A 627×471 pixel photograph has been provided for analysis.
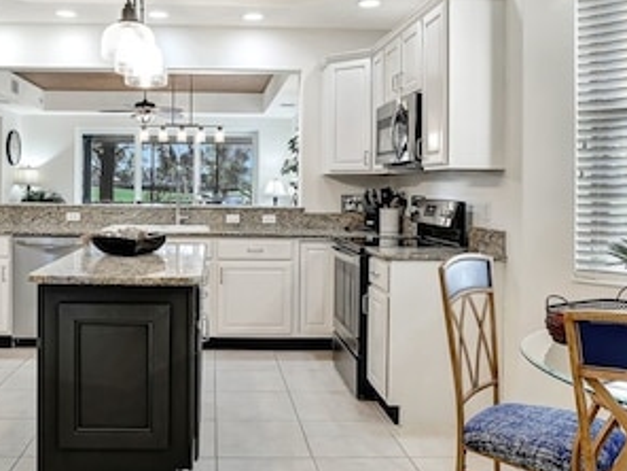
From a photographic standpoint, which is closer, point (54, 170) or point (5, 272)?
point (5, 272)

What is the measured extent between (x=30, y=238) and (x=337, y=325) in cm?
241

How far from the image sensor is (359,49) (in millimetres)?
5293

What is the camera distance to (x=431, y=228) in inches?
170

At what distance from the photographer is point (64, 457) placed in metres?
2.48

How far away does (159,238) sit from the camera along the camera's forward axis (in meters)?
3.06

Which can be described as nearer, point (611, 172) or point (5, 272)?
point (611, 172)

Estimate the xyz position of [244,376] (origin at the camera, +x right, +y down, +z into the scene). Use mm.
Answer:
(-487, 944, 4293)

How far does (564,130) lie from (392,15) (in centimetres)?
219

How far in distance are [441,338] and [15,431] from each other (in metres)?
2.25

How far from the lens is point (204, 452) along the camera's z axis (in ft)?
9.94

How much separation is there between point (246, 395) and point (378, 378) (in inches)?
32.4

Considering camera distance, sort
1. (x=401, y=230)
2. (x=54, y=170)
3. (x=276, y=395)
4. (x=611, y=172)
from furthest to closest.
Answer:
1. (x=54, y=170)
2. (x=401, y=230)
3. (x=276, y=395)
4. (x=611, y=172)

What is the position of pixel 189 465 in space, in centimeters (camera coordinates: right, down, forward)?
(-51, 91, 253)

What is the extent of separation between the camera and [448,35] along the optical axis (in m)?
3.38

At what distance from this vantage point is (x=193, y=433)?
8.94 feet

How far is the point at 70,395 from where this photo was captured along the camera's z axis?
2.43 meters

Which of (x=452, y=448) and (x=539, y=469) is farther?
(x=452, y=448)

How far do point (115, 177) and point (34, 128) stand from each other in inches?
57.6

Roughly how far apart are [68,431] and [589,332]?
193 cm

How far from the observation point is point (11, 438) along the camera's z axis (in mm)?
3012

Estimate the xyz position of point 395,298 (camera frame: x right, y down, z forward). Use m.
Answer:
(0.41, 0.32, 3.46)

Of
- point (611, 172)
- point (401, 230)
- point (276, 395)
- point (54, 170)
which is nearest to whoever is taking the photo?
point (611, 172)
